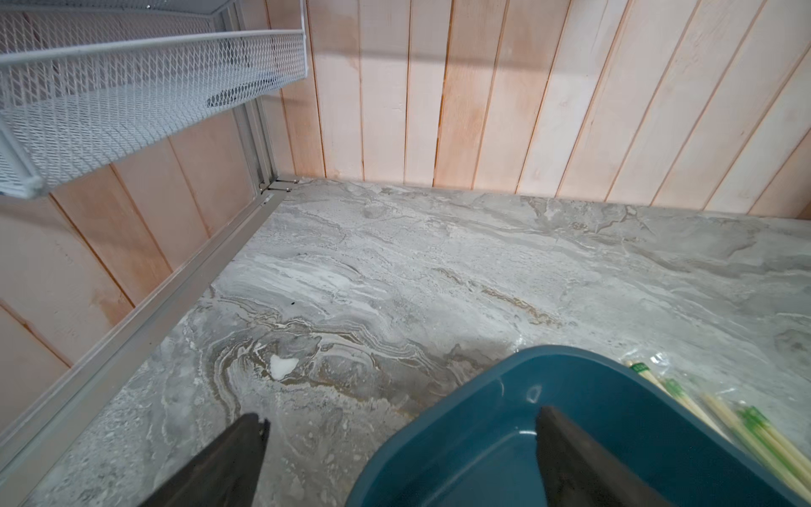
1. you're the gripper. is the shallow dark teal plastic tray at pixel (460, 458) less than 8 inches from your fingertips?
yes
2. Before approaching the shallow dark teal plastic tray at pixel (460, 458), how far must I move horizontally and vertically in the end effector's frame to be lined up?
right: 1.4 inches; down: 3.0 inches
